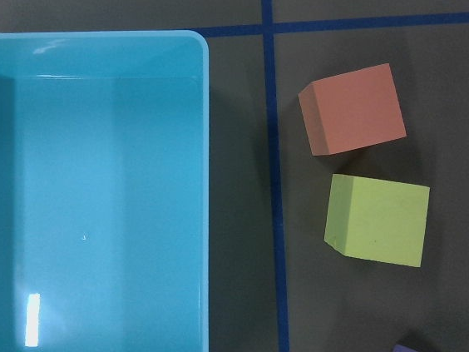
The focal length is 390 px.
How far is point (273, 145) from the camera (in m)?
0.364
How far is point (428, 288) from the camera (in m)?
0.357
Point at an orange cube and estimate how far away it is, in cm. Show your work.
Location: (351, 110)
Edge pixels: (304, 122), (397, 99)
Size in the image = √((397 - 304)² + (122 - 99)²) = 96 px
Actual size ≈ 7.8 cm
Depth = focal length · actual size / size in the image = 390 · 7.8 / 96 = 31.7 cm
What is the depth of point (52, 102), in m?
0.369
